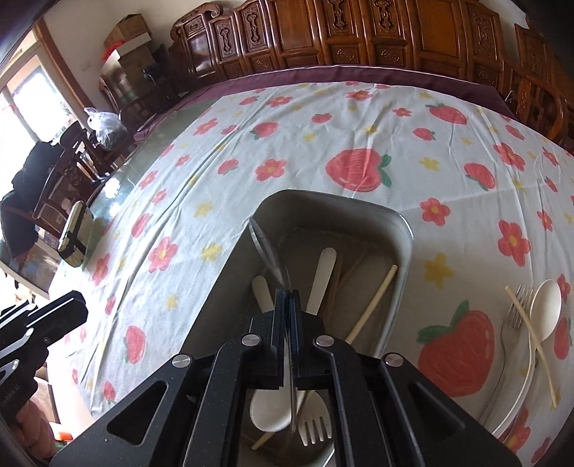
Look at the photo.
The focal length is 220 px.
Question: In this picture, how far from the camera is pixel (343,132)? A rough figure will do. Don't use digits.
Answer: twenty-nine centimetres

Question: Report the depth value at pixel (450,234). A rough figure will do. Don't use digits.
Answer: seventeen centimetres

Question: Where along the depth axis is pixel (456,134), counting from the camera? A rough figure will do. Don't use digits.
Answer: twenty-four centimetres

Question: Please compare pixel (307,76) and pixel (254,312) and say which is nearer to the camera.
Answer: pixel (254,312)

